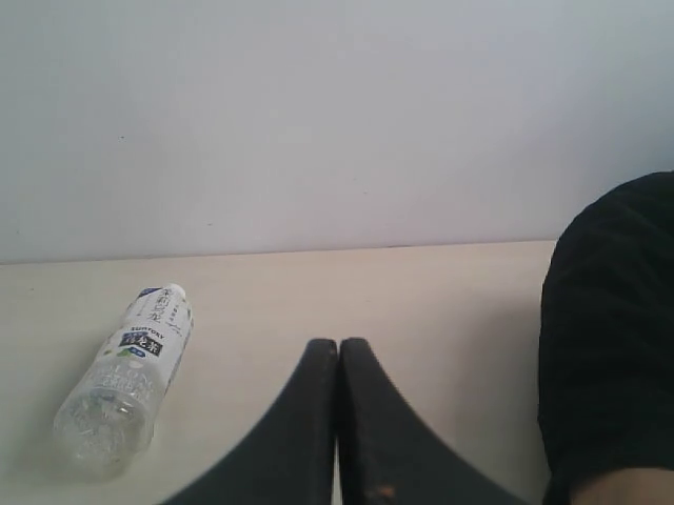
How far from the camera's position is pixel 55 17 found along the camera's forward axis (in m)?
0.53

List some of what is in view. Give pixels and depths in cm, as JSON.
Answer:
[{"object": "black sleeve", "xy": [610, 347], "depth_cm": 30.5}]

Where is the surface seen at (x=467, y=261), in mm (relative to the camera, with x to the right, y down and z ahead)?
(168, 38, 664)

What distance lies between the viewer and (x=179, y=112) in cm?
59.1

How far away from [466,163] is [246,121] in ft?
0.89

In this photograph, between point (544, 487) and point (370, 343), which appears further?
point (370, 343)

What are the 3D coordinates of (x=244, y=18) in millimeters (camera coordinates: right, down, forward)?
(-94, -221, 540)

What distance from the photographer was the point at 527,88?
59.7cm

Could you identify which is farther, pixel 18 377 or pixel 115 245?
pixel 115 245

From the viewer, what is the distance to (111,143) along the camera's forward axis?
1.992 feet

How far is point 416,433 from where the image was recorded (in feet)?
0.26

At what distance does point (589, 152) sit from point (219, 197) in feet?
1.51

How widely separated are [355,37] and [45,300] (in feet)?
1.48

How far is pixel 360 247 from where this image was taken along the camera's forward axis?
69.8 cm

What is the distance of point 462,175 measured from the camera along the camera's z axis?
2.134 feet

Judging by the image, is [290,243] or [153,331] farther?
[290,243]

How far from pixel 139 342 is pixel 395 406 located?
0.38 metres

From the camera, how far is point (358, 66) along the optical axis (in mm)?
572
